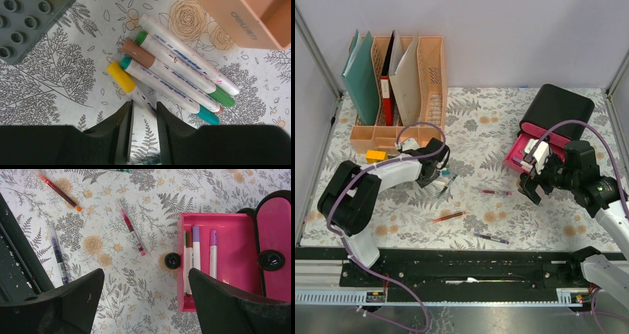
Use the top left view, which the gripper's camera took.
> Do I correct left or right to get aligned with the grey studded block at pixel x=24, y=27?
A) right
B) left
B) left
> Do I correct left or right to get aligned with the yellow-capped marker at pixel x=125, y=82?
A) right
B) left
B) left
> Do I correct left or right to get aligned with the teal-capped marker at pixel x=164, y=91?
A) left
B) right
B) right
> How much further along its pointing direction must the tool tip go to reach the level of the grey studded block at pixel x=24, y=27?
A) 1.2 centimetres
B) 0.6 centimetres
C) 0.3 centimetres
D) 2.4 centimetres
D) 2.4 centimetres
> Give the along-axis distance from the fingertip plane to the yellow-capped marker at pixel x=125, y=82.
0.6 centimetres
